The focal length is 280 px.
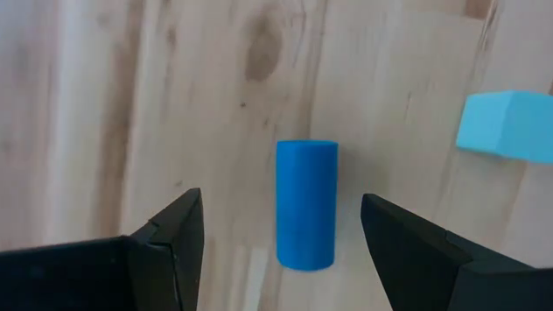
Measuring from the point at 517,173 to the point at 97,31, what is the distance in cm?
25.1

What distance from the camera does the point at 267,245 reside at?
0.17 metres

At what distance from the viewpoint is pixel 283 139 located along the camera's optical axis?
0.16 metres

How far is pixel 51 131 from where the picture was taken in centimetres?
16.3

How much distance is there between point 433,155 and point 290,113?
0.281 feet

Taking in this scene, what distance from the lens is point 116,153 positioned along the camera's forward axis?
0.537 ft

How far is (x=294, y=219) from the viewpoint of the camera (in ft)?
0.43

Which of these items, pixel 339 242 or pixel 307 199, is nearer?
pixel 307 199

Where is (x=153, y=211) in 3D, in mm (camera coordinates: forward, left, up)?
(168, 73, -33)

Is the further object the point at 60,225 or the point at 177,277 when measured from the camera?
the point at 60,225

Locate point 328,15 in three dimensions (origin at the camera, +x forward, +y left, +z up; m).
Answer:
(0.152, -0.028, 0.075)

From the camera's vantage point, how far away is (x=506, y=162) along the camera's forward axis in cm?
16.1

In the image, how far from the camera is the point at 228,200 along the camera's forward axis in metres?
0.17

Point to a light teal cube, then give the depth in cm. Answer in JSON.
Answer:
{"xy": [510, 125], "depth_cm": 13.2}

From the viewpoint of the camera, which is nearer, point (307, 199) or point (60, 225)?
point (307, 199)

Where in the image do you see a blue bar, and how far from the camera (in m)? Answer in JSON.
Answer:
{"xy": [305, 204], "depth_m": 0.129}

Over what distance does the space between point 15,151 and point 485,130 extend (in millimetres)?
259

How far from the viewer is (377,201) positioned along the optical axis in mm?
95
